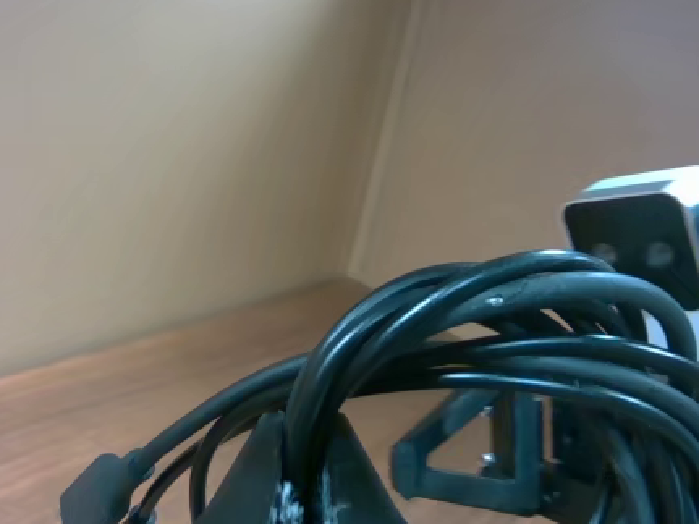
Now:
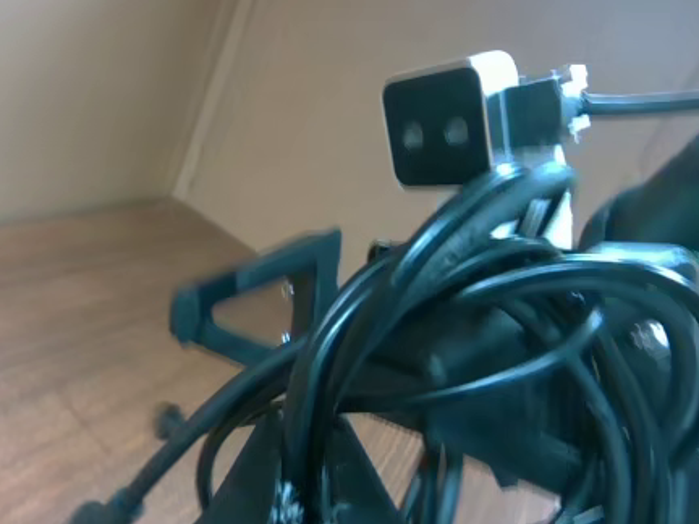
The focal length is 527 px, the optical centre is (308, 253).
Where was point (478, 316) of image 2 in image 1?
moved
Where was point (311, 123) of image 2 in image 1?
[475, 192]
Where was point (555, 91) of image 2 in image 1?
moved
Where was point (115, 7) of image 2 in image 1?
[286, 120]
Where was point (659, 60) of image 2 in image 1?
out of view
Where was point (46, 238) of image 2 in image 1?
[242, 327]
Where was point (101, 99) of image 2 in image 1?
[280, 199]
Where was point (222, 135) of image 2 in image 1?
[389, 214]
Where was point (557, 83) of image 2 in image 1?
moved
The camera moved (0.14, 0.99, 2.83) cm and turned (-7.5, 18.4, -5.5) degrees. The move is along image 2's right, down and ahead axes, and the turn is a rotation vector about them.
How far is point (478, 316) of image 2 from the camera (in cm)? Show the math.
In image 1: it moved, so can't triangulate
Depth ≈ 10.4 cm
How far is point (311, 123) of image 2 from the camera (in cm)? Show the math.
In image 1: (475, 192)
Lens distortion: small
With the camera's turn undone = (475, 192) rotated by (7.5, -18.4, 5.5) degrees = (310, 133)
Parallax in y = 133 - 123 = 10 px
Pixels from centre = 133 - 253 = -120 px
Depth = (focal length × move down - pixels from centre × move ahead) / parallax = (527 × 0.99 - (-120) × 2.83) / 10 = (521.73 - (-339.6)) / 10 = 861.33 / 10 = 86.1 cm
